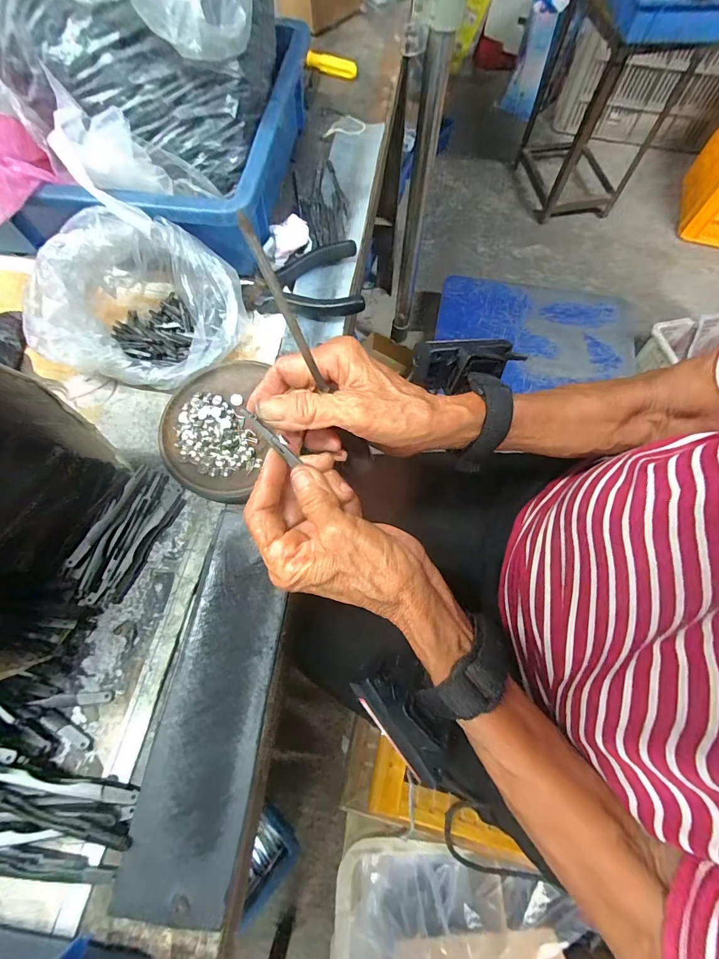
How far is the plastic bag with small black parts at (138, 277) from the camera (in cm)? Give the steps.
Edges: (30, 273), (242, 329)
Actual size ≈ 16.9 cm
Size in pixels = √((242 − 30)² + (329 − 273)²) = 219 px
Focal length ≈ 390 px
Distance = focal length × actual size / size in pixels = 390 × 16.9 / 219 = 30.1 cm
